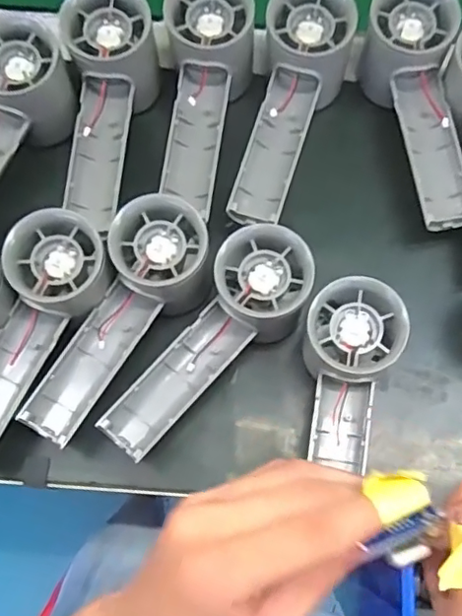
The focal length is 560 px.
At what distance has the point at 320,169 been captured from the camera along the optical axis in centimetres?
42.3

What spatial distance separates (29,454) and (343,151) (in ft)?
0.999

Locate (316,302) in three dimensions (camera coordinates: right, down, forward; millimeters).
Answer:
(50, -2, 325)

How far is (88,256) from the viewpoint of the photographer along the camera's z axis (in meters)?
0.345

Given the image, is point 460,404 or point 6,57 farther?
point 6,57

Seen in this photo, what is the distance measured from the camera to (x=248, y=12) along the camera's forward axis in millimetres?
394

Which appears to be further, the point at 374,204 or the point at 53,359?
the point at 374,204

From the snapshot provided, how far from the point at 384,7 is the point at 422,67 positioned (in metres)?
0.046

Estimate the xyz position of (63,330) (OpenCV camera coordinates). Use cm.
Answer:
(-10.1, 1.6, 34.7)

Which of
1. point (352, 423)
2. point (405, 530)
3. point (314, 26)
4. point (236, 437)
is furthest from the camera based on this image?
point (314, 26)

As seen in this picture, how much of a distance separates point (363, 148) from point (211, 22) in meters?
0.132

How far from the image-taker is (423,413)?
1.139ft

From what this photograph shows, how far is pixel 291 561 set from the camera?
18.1 cm

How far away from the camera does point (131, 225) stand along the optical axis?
1.136 ft

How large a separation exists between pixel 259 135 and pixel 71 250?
5.71 inches

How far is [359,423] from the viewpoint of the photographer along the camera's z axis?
0.325 m

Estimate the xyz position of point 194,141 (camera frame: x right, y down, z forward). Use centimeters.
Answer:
(-2.3, -10.7, 39.6)

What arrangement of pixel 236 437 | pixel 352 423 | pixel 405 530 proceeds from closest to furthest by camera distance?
pixel 405 530 < pixel 352 423 < pixel 236 437

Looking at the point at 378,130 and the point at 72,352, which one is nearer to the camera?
the point at 72,352

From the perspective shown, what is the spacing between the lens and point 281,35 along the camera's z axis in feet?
1.287

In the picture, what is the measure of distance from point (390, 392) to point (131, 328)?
17.1 cm

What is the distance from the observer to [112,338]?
0.352 meters

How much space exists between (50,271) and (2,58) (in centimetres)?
14.6
